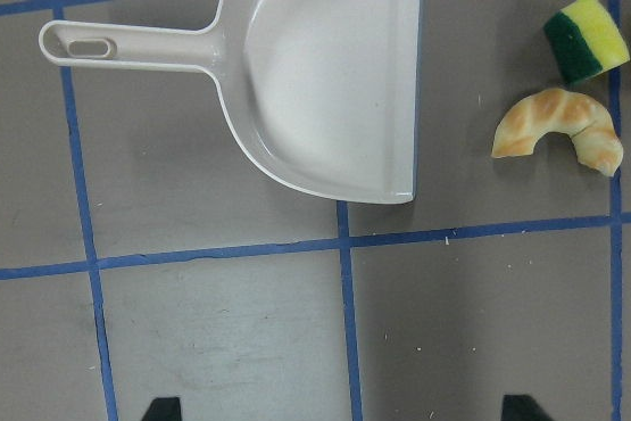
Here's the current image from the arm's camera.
In gripper-forward terms, how far away is the dustpan at x=313, y=76 from the tips? Tell me briefly.
Something like 34.1 cm.
Project the fingertip-to-croissant at x=550, y=110 vector onto the approach axis: how long is it? Tell me briefly.
Roughly 30.5 cm.
lateral/vertical alignment correction for the dustpan at x=313, y=76
Tell me briefly.
It needs 1.1 cm left and 14.2 cm up.
To point my fingers straight at the croissant at x=550, y=110, up or down in my image? Tell me briefly.
Go up to aim at the croissant at x=550, y=110.
